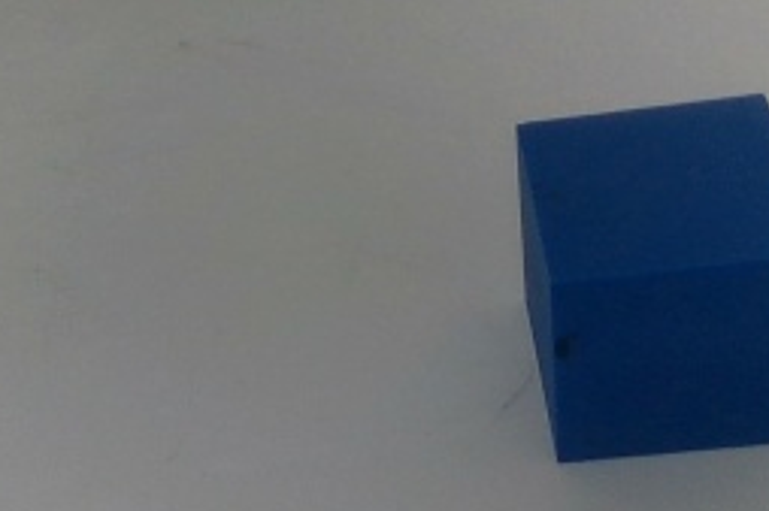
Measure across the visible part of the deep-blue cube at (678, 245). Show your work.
Real span: about 6.9 cm
Endpoints: (665, 107), (697, 447)
Span in the image = sqrt((697 - 665)^2 + (447 - 107)^2) = 342 px
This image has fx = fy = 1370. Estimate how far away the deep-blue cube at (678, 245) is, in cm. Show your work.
Distance from the camera = focal length * real span / span in the image = 1370 * 6.9 / 342 = 27.6 cm
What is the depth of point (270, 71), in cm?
41.2
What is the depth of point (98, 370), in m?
0.323
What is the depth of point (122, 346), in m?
0.328
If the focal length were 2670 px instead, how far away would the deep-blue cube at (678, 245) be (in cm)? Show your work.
Distance from the camera = focal length * real span / span in the image = 2670 * 6.9 / 342 = 53.9 cm
